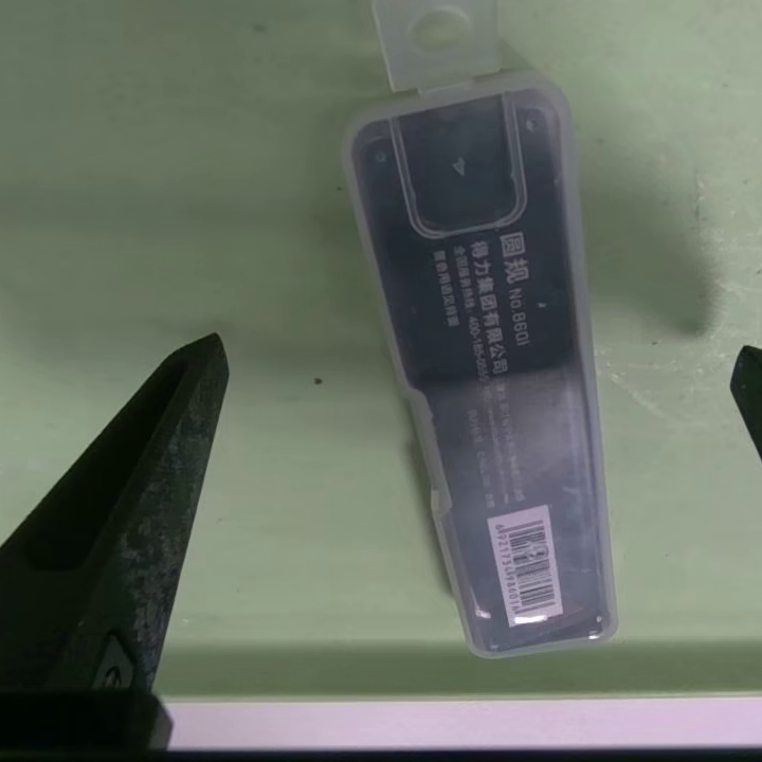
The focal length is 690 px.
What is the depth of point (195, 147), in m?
0.116
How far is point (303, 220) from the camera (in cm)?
12.3
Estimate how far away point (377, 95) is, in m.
0.113
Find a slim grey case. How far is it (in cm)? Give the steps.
Location: (494, 403)
Opposite edges: (388, 334), (587, 310)
Size in the image = sqrt((587 - 388)^2 + (334 - 310)^2) = 200 px
Real size: about 3.5 cm
Distance = focal length * real size / size in the image = 690 * 3.5 / 200 = 12.1 cm
